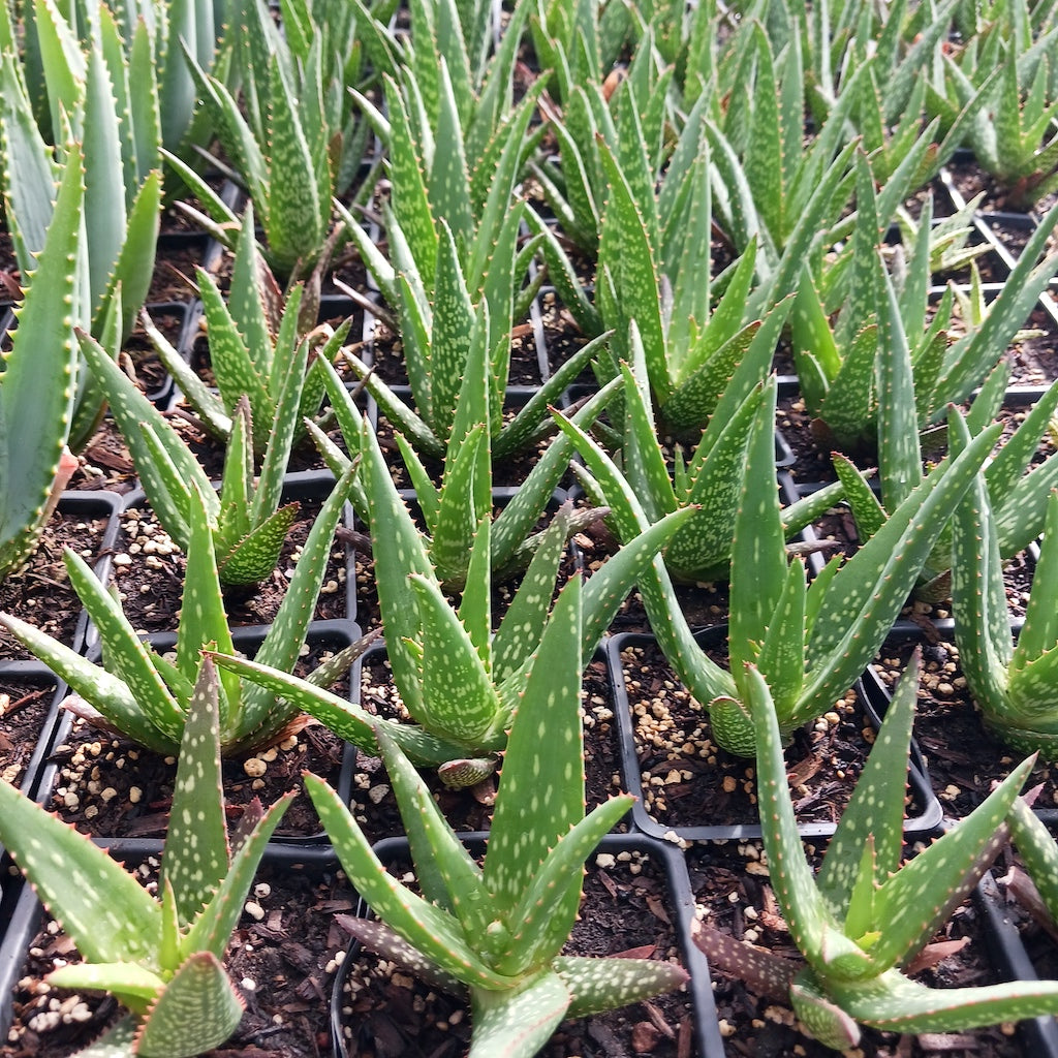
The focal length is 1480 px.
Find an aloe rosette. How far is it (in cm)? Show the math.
Position in the image: (781, 589)
Endpoints: (648, 615), (930, 552)
Span in the image = √((930 − 648)² + (615 − 552)²) = 289 px
Physical span ≈ 9.9 cm
Depth = focal length × physical span ÷ span in the image = 1480 × 9.9 ÷ 289 = 50.7 cm
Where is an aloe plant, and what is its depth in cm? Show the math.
Position in the image: (458, 638)
Endpoints: (318, 717), (690, 511)
Span in the image = √((690 − 318)² + (717 − 511)²) = 425 px
Physical span ≈ 14.3 cm
Depth = focal length × physical span ÷ span in the image = 1480 × 14.3 ÷ 425 = 49.8 cm
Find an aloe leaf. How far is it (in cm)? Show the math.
Position in the image: (540, 766)
Endpoints: (505, 912), (576, 579)
Span in the image = √((576 − 505)² + (912 − 579)²) = 340 px
Physical span ≈ 10.0 cm
Depth = focal length × physical span ÷ span in the image = 1480 × 10.0 ÷ 340 = 43.5 cm
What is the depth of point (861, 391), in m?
0.64
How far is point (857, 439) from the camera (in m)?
0.67
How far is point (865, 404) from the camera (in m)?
0.64
